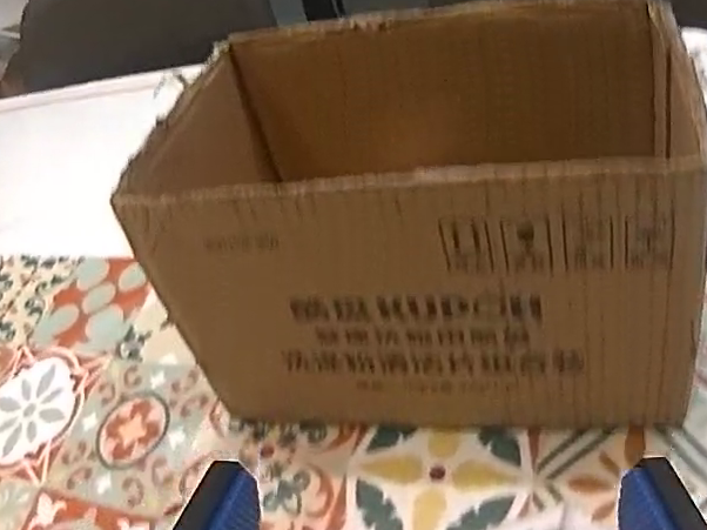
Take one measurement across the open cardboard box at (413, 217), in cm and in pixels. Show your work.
Real size ≈ 20.5 cm
Opposite edges: (413, 12), (413, 427)
Size in pixels = 427 − 12 = 415 px
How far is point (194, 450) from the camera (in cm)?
36.8
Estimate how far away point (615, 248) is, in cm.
24.5
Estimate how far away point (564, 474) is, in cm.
32.0
